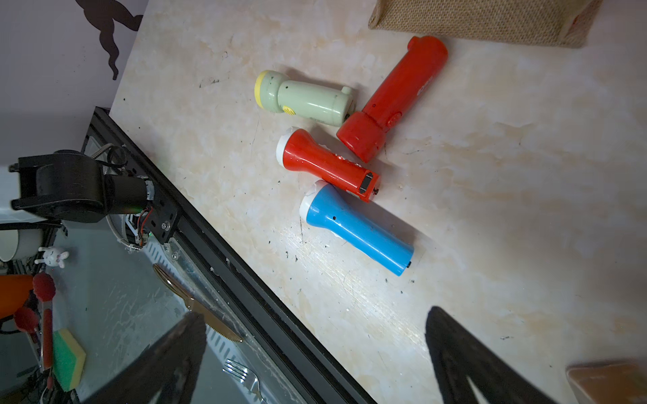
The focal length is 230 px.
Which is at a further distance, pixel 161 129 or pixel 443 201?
pixel 161 129

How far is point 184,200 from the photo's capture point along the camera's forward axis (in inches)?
15.35

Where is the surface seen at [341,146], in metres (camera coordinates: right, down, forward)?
(0.032, -0.054, 0.273)

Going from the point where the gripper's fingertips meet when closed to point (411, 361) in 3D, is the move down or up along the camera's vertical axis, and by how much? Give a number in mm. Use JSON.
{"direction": "down", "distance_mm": 106}

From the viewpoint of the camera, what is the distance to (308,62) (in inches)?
11.88

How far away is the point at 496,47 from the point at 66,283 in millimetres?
910

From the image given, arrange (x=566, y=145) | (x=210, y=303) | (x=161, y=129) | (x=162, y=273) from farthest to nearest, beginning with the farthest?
(x=161, y=129) → (x=162, y=273) → (x=210, y=303) → (x=566, y=145)

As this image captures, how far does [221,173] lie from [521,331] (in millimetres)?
389

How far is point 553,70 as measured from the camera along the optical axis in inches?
7.73

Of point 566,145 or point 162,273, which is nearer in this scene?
point 566,145

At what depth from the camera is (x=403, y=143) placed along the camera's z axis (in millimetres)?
245

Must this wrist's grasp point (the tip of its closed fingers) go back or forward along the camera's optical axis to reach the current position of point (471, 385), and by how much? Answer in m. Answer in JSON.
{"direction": "back", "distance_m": 0.017}

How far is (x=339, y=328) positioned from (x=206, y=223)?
254 millimetres

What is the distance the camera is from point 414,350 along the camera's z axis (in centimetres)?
22.7

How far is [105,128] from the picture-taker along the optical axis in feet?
1.714

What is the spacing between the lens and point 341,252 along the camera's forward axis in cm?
26.7

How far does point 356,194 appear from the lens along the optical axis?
229 mm

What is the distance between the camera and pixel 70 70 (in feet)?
1.619

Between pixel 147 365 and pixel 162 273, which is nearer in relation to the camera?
pixel 147 365

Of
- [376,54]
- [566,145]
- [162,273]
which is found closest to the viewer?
[566,145]

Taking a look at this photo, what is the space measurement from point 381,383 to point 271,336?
0.140 meters

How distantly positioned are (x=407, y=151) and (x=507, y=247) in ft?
0.395

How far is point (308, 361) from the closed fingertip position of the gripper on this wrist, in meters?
0.222

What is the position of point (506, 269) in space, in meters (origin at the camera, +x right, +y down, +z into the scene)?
(0.171, 0.062, 0.201)

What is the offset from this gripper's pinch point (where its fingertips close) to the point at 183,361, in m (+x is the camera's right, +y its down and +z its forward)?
(-0.048, 0.006, -0.013)

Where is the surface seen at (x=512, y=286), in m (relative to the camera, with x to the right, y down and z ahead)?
(0.173, 0.076, 0.199)

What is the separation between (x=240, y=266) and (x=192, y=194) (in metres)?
0.148
